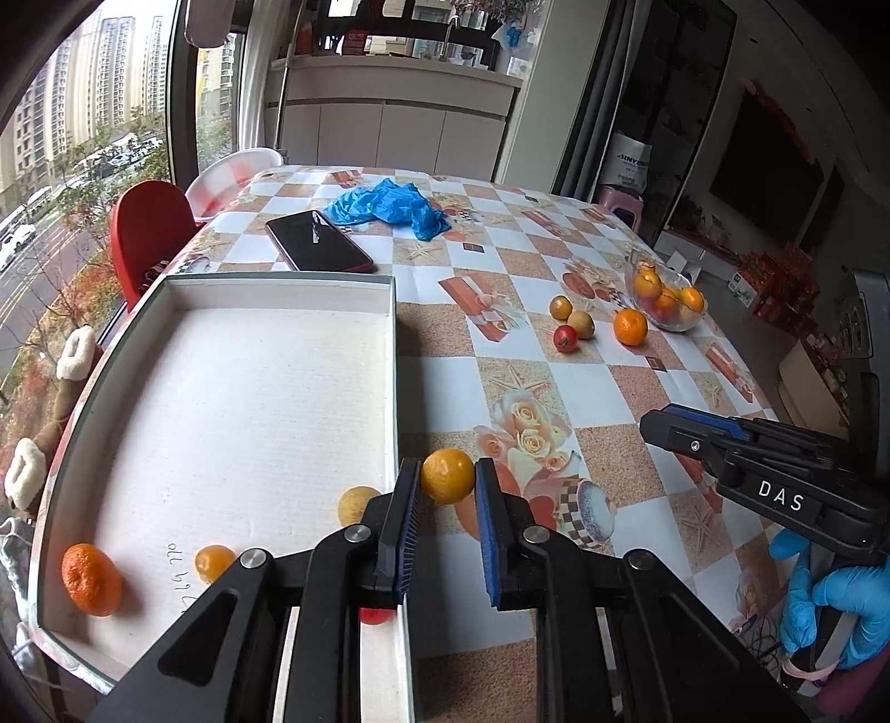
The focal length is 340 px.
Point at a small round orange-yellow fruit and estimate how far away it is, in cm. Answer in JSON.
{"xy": [446, 473], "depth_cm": 11.1}
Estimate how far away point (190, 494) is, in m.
0.145
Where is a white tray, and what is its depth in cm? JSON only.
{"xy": [242, 400], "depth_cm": 19.4}
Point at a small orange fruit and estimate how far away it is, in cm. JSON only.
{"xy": [632, 327], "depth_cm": 30.4}
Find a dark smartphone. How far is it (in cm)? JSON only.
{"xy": [313, 244], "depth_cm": 32.4}
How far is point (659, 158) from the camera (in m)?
1.582
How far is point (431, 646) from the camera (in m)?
0.130
